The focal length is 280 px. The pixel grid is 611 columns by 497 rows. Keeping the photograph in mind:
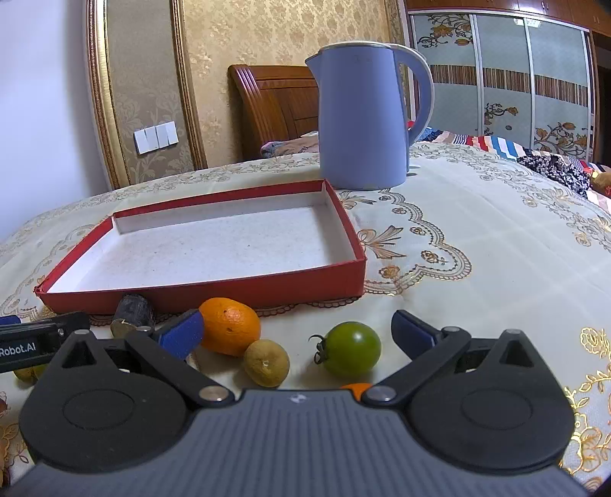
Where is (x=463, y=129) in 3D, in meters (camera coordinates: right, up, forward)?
(2.000, 1.364, 2.817)

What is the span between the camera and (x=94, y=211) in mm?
512

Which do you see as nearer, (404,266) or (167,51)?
(404,266)

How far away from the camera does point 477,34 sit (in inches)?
82.12

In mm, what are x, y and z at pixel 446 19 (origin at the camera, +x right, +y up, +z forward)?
(1760, 2628, 2226)

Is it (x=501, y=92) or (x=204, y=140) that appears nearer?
(x=204, y=140)

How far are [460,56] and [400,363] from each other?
365.5 cm

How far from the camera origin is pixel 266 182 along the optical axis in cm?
49.4

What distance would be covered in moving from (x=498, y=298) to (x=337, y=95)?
342 millimetres

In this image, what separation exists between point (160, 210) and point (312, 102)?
1.333 metres

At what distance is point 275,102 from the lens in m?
1.251

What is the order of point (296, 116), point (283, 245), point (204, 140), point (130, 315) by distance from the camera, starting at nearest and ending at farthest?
point (130, 315)
point (283, 245)
point (204, 140)
point (296, 116)

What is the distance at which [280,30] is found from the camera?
1258 mm

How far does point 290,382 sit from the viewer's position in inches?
6.03

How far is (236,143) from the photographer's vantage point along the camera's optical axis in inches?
49.36

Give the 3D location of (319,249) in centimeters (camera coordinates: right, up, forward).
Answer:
(2.1, -0.7, 27.7)

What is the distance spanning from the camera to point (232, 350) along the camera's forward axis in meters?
0.156

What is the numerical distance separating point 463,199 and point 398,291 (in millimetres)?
233

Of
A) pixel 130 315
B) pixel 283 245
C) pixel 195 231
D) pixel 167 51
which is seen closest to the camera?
pixel 130 315

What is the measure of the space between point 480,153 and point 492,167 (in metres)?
0.147

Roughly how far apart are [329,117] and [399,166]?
134 mm

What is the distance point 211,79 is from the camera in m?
1.066

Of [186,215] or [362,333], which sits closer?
[362,333]
